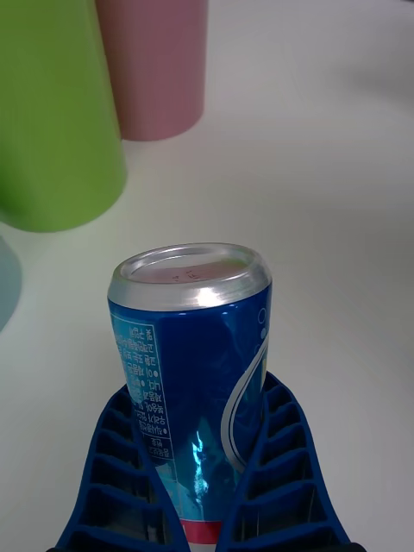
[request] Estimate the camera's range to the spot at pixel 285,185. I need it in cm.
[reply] About 35.8 cm.
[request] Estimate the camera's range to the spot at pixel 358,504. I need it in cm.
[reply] About 20.5 cm.
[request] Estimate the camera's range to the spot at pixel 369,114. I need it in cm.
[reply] About 42.4 cm.
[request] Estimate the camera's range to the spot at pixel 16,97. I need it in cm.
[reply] About 21.1 cm.
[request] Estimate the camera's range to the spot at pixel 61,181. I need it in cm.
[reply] About 27.3 cm.
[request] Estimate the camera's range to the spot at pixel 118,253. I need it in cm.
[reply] About 31.3 cm.
